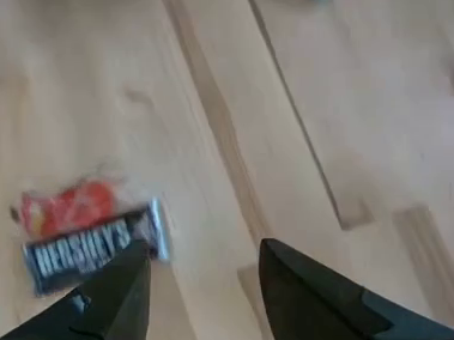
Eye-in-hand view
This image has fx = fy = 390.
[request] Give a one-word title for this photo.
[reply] Packets
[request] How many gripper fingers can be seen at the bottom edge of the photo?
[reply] Two fingers
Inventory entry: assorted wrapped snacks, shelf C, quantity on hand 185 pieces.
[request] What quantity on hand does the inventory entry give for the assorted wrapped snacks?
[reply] The entry gives 185 pieces on hand.
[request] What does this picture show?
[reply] A black gripper is above a pale wooden surface, where a small red wrapped item lies beside a dark packet with light lettering.
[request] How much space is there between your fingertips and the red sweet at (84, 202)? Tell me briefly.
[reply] Approximately 11.3 cm.
